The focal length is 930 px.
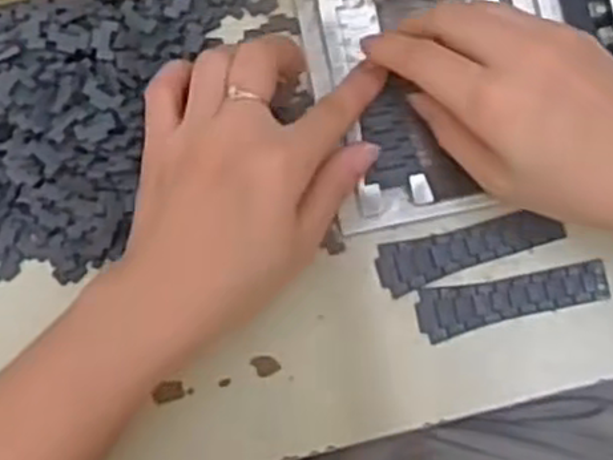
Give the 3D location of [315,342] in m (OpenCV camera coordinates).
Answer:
(0.004, 0.051, 0.426)

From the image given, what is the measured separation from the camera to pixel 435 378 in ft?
1.369

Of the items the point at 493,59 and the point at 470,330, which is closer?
the point at 493,59

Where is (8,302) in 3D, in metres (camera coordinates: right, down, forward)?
(-0.139, 0.034, 0.440)

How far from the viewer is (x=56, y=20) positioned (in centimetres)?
41.6

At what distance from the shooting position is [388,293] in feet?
1.387

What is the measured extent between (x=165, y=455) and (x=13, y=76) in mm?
183

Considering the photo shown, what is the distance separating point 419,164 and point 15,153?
0.595 ft

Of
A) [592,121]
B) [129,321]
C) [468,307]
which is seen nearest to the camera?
[592,121]

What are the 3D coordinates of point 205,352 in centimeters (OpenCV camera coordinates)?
(-4.6, 5.6, 42.9)

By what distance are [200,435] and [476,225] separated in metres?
0.157

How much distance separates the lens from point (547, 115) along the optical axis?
1.122 ft

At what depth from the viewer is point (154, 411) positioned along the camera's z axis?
1.396ft

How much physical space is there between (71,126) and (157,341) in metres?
0.108

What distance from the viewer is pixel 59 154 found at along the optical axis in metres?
0.417

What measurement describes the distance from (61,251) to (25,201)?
0.093ft

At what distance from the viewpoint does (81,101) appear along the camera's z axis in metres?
0.415

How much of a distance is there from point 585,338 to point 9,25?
0.965 ft

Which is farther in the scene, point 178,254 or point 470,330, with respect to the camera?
point 470,330

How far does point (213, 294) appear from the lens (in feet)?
1.229

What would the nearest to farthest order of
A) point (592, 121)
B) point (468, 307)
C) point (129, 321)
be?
point (592, 121)
point (129, 321)
point (468, 307)

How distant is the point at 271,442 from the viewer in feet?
1.385
